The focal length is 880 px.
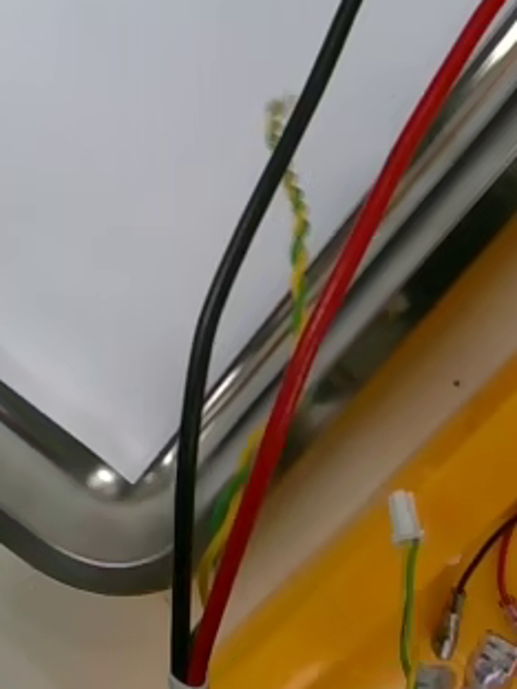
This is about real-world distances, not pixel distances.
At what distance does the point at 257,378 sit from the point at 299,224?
1.75 inches

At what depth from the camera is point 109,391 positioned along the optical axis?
258mm

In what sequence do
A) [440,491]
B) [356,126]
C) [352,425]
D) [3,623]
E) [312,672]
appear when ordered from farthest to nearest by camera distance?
[3,623]
[352,425]
[356,126]
[312,672]
[440,491]

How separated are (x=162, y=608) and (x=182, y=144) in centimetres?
15.0

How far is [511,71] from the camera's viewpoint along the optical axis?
210 mm

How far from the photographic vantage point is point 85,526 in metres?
0.251

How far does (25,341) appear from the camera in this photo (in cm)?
25.6

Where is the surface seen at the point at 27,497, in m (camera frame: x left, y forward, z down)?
(0.066, 0.248, 0.044)

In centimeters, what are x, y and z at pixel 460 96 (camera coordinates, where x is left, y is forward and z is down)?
(-5.0, 21.7, -6.2)

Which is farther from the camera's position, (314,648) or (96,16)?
(96,16)

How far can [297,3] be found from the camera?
0.215 metres

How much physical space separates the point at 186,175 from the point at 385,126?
0.054 metres

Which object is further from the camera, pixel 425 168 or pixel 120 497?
pixel 120 497

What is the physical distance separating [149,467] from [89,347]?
0.041m

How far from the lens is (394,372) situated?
0.248 m

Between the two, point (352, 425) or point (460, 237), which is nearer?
point (460, 237)

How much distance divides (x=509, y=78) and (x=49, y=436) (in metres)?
0.162

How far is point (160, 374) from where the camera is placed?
254mm

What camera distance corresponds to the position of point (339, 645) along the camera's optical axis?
0.656 feet

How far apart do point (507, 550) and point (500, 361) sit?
0.187 feet

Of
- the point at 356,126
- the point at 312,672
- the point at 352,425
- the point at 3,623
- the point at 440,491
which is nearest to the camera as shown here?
the point at 440,491

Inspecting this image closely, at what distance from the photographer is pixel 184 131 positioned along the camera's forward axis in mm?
229

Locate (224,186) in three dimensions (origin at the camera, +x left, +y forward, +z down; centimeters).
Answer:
(0.9, 23.3, -4.3)
